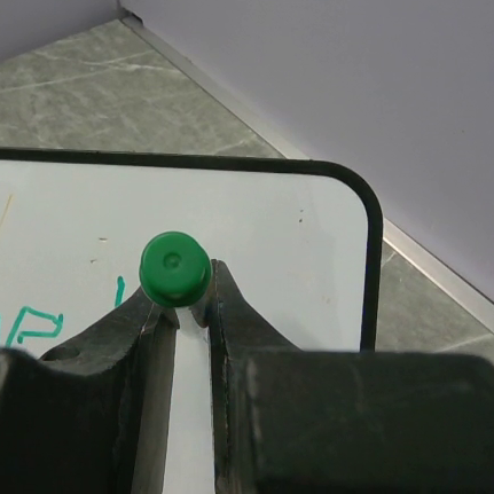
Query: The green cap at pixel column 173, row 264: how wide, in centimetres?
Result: Approx. 1.5 centimetres
